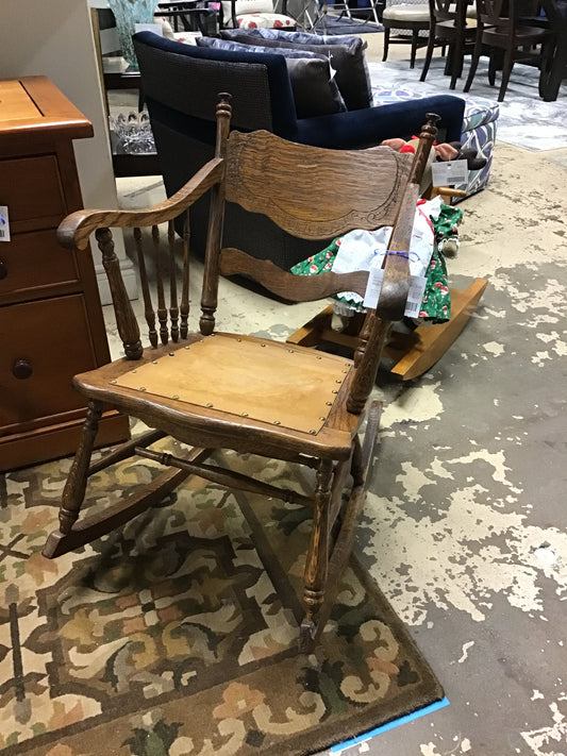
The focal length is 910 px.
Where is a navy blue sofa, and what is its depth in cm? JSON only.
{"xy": [255, 108], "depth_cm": 276.8}
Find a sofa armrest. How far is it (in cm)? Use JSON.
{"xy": [383, 122], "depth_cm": 311.8}
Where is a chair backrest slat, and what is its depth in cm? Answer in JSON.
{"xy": [314, 183], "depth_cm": 214.3}
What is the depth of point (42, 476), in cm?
239.7
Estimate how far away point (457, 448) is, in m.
2.515
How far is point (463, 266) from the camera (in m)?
3.431
